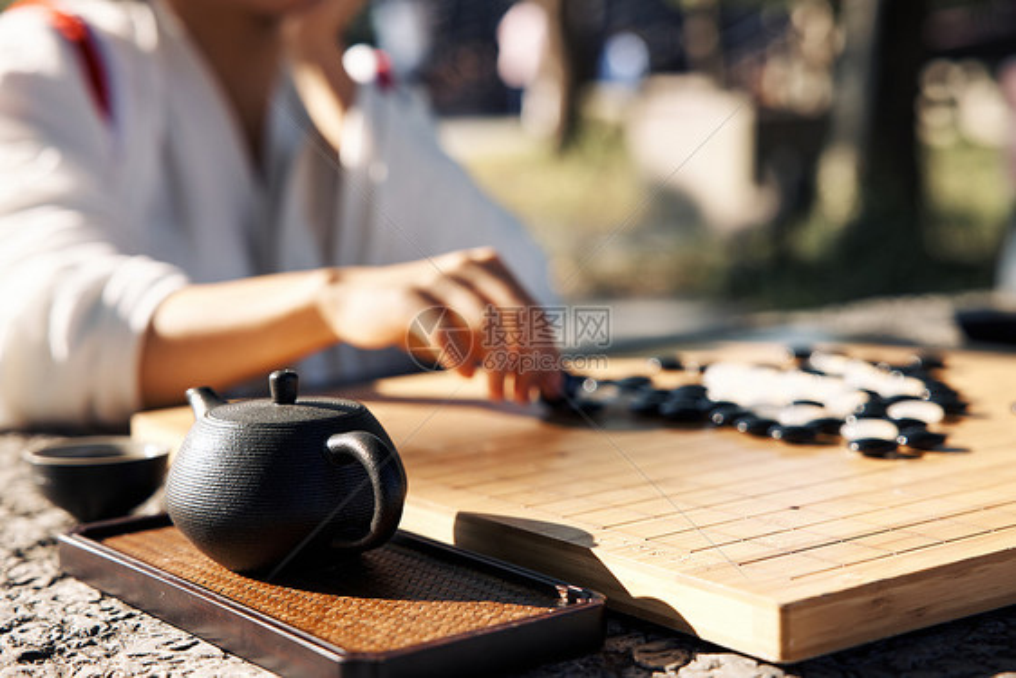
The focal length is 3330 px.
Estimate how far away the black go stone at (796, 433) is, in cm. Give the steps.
Endpoints: (769, 433), (817, 435)
Physical span: about 2.0 cm
Span in pixels = sqrt((817 - 769)^2 + (435 - 433)^2) = 48 px
Distance = focal length * physical span / span in pixels = 3330 * 2.0 / 48 = 138.8 cm
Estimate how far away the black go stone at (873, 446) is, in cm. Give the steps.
Endpoints: (847, 445), (897, 449)
Physical span: about 2.1 cm
Span in pixels = sqrt((897 - 847)^2 + (449 - 445)^2) = 50 px
Distance = focal length * physical span / span in pixels = 3330 * 2.1 / 50 = 139.9 cm
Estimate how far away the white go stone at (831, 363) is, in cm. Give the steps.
Endpoints: (808, 361), (848, 366)
Physical span: about 2.0 cm
Span in pixels = sqrt((848 - 808)^2 + (366 - 361)^2) = 40 px
Distance = focal length * physical span / span in pixels = 3330 * 2.0 / 40 = 166.5 cm
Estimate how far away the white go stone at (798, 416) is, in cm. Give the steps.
Endpoints: (776, 415), (826, 415)
Physical span: about 2.2 cm
Span in pixels = 826 - 776 = 50 px
Distance = focal length * physical span / span in pixels = 3330 * 2.2 / 50 = 146.5 cm
